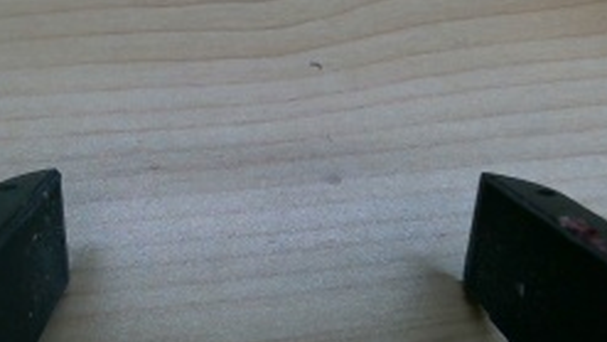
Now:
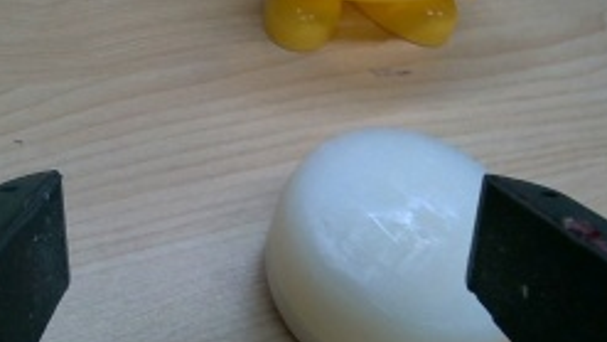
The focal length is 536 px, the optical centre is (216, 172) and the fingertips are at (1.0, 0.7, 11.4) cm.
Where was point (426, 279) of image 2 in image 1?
out of view
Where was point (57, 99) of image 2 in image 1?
[364, 11]
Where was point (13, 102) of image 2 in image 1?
[306, 8]
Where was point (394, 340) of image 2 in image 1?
out of view
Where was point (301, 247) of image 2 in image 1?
out of view
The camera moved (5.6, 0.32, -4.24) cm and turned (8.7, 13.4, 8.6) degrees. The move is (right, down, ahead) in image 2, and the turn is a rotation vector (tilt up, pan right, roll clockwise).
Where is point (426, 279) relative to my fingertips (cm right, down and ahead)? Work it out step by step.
Match in image 1: out of view, so can't triangulate
Depth by eye ≈ 12.2 cm
Right of the camera = (x - centre x) × depth / focal length = (426 - 216) × 12.2 / 536 = 4.8 cm
Down from the camera = (y - centre y) × depth / focal length = (279 - 172) × 12.2 / 536 = 2.4 cm
Offset = (right, down, depth) - fingertips = (4.8, 2.4, 12.2) - (1.0, 0.7, 11.4) = (3.8, 1.7, 0.8) cm
Between the fingers? no
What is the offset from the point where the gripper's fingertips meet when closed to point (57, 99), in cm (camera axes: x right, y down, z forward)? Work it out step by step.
Match in image 1: (364, 11)
Lens distortion: small
With the camera's turn undone = (364, 11) rotated by (-8.7, -13.4, -8.6) degrees = (215, 90)
Shift in x = 215 - 57 = 158 px
Pixels from centre = 215 - 216 = -1 px
Depth = (focal length × move right - pixels from centre × move ahead) / shift = (536 × 5.6 - (-1) × (-4.24)) / 158 = (3001.6 - 4.24) / 158 = 2997.36 / 158 = 19.0 cm
Right of the camera = (x - centre x) × depth / focal length = (57 - 216) × 19.0 / 536 = -5.6 cm
Down from the camera = (y - centre y) × depth / focal length = (99 - 172) × 19.0 / 536 = -2.6 cm
Offset = (right, down, depth) - fingertips = (-5.6, -2.6, 19.0) - (1.0, 0.7, 11.4) = (-6.6, -3.3, 7.6) cm
Between the fingers? no
